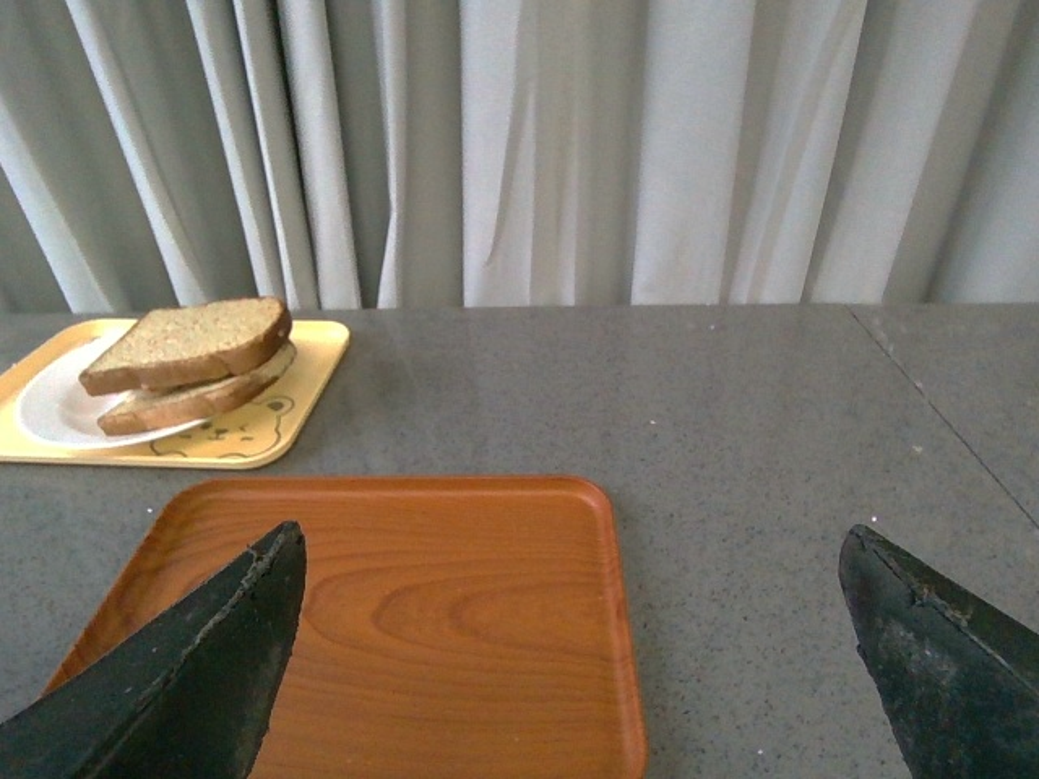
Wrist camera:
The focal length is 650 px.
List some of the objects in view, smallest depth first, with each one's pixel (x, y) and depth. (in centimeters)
- brown wooden tray: [473, 627], 36.5 cm
- bread slice: [145, 409], 48.4 cm
- bread slice: [168, 348], 49.8 cm
- yellow tray: [257, 434], 52.5 cm
- white plate: [52, 408], 55.6 cm
- gray curtain: [309, 153], 61.5 cm

